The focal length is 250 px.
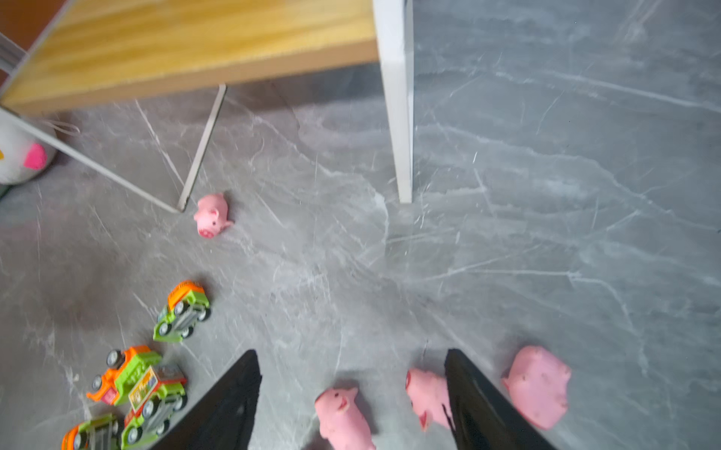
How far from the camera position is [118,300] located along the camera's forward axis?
0.966ft

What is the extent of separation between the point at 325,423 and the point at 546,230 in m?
0.23

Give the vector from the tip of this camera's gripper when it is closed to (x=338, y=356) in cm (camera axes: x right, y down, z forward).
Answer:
(-1.3, 6.1, 12.6)

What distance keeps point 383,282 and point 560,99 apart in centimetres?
25.5

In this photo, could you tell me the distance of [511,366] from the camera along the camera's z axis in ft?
0.63

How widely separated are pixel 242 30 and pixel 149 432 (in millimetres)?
300

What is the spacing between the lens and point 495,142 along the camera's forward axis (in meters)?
0.26

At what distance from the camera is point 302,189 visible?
0.29 metres

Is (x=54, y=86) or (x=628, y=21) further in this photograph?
(x=628, y=21)

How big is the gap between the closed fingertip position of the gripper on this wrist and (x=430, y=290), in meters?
0.15

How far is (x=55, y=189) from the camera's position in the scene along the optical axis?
0.40 m

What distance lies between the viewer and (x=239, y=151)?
0.34 metres

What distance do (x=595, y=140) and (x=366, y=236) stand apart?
233 millimetres

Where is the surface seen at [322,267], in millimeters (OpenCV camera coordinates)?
(-31, 44, 254)

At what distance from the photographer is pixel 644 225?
205 millimetres

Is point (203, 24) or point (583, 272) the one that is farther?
point (583, 272)

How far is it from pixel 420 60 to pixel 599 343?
0.33 meters

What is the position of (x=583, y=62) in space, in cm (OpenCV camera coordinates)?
(24.9, -15.9, 27.2)

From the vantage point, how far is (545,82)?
0.27m

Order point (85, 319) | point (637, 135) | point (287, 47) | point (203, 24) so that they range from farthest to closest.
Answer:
point (85, 319), point (637, 135), point (203, 24), point (287, 47)

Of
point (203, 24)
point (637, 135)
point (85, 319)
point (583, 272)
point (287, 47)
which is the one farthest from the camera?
point (85, 319)

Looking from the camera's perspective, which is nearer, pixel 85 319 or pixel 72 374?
pixel 72 374

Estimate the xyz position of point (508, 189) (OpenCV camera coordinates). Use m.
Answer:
(0.148, -0.027, 0.241)

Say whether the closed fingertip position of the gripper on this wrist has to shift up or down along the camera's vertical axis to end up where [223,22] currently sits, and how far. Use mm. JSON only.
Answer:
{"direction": "up", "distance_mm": 160}

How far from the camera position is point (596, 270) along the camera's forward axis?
201 millimetres

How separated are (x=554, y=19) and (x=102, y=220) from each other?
2.074ft

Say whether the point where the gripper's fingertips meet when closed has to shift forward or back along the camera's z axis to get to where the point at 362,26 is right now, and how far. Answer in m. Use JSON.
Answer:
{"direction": "forward", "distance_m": 0.025}
